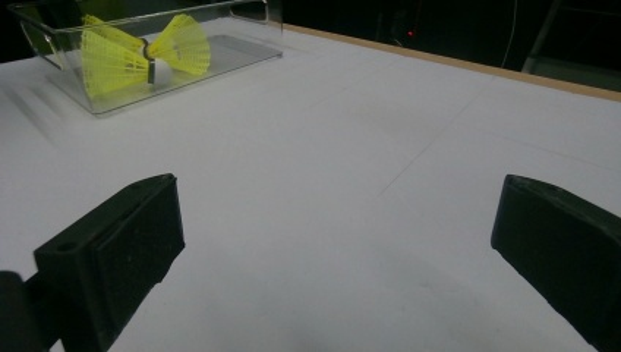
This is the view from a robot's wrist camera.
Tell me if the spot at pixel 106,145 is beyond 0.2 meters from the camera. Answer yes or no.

Yes.

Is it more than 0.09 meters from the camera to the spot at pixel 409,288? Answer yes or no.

Yes.

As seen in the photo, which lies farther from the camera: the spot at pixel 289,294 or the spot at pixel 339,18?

The spot at pixel 339,18.

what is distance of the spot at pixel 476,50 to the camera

1.464 meters.

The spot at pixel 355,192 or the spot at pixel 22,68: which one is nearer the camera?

The spot at pixel 355,192.

